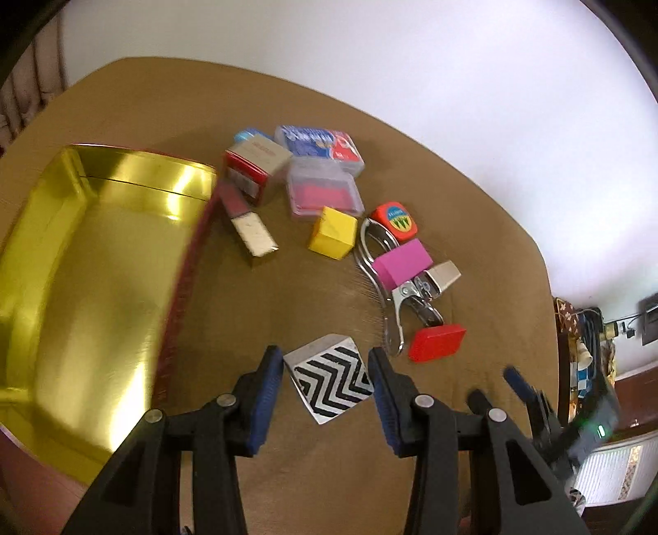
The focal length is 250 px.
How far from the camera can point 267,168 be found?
202 millimetres

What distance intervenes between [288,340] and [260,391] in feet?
0.39

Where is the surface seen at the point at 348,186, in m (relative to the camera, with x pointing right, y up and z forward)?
(0.024, 0.105, 0.260)

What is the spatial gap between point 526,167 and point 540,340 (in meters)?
0.34

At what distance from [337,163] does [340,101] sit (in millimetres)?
224

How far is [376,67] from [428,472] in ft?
1.51

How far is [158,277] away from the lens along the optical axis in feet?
0.57

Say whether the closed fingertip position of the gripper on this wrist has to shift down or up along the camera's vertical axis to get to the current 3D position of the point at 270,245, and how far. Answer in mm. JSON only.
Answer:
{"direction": "up", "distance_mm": 65}

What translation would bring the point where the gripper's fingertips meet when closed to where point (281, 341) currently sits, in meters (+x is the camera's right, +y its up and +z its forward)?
(-0.036, -0.012, 0.067)

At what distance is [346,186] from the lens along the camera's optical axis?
10.22 inches

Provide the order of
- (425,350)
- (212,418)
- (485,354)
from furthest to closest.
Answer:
(485,354), (425,350), (212,418)

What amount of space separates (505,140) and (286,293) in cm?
46.2

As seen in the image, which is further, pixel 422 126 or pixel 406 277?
pixel 422 126

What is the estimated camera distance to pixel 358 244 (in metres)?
0.25

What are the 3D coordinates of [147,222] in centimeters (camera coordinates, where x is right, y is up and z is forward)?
(-15.9, 5.5, 18.1)

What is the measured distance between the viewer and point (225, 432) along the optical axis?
0.07 metres

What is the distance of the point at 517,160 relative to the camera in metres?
0.34

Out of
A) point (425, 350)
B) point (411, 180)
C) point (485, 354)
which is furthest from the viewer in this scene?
point (411, 180)

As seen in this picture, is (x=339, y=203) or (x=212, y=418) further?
(x=339, y=203)

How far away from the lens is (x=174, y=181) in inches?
6.76

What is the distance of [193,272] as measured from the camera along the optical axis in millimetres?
188

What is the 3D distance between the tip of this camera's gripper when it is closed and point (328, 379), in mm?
26

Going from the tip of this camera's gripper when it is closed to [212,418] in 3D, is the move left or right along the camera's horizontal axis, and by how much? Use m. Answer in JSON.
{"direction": "left", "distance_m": 0.036}

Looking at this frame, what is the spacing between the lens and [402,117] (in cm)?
36.2

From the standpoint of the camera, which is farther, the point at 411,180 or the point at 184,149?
the point at 411,180

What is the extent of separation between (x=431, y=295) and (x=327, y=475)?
19.7 centimetres

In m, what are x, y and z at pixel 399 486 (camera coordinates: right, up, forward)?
(0.073, -0.200, 0.183)
